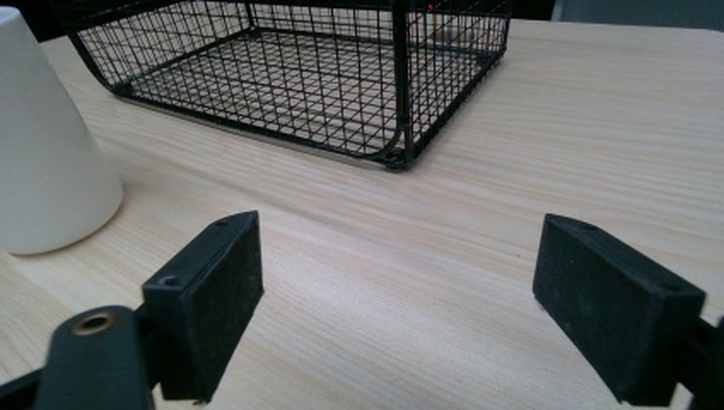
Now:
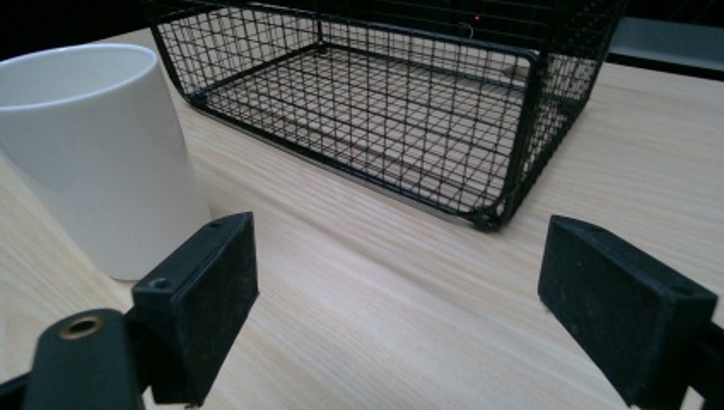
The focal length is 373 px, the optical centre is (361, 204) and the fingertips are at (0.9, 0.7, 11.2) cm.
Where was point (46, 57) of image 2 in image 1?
out of view
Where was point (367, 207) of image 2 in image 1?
[283, 164]
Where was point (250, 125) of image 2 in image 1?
[172, 105]
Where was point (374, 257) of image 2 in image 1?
[284, 205]
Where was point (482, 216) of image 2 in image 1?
[390, 157]
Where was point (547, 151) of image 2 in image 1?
[459, 96]
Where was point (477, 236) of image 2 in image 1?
[387, 176]
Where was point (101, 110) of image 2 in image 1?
out of view
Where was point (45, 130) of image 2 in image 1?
out of view
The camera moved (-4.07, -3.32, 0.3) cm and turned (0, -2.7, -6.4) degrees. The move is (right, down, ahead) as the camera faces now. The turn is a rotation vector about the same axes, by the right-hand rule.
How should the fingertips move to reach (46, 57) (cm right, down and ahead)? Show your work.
Match in image 1: out of view, so can't triangulate
Depth ≈ 17.3 cm
Right of the camera = (x − centre x) × depth / focal length = (46 − 361) × 17.3 / 373 = -14.6 cm
Down from the camera = (y − centre y) × depth / focal length = (57 − 204) × 17.3 / 373 = -6.8 cm
From the fingertips = (right, down, depth) − fingertips = (-14.6, -6.8, 17.3) − (0.9, 0.7, 11.2) = (-15.5, -7.5, 6.1) cm
Would the fingertips close on that exact spot? no
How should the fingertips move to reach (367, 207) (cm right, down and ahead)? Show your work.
Match in image 1: (283, 164)
Lens distortion: small
Without the rotation = (283, 164) rotated by (0, 2.7, 6.4) degrees = (306, 157)
Disparity in x = 306 − 367 = -61 px
Pixels from centre = 306 − 361 = -55 px
Depth = (focal length × move right − pixels from centre × move ahead) / disparity = (373 × (-4.07) − (-55) × 0.3) / (-61) = (-1518.11 − (-16.5)) / (-61) = -1501.61 / (-61) = 24.6 cm
Right of the camera = (x − centre x) × depth / focal length = (367 − 361) × 24.6 / 373 = 0.4 cm
Down from the camera = (y − centre y) × depth / focal length = (207 − 204) × 24.6 / 373 = 0.2 cm
From the fingertips = (right, down, depth) − fingertips = (0.4, 0.2, 24.6) − (0.9, 0.7, 11.2) = (-0.5, -0.5, 13.4) cm
Would the fingertips close on that exact spot? no
